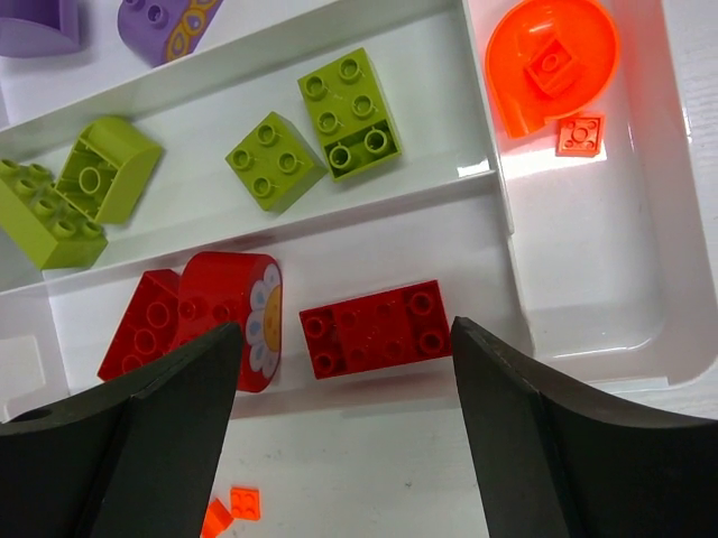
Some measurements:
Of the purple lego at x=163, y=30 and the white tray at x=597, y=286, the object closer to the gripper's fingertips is the white tray.
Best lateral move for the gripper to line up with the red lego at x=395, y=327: right.
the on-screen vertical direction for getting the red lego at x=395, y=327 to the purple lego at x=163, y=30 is up
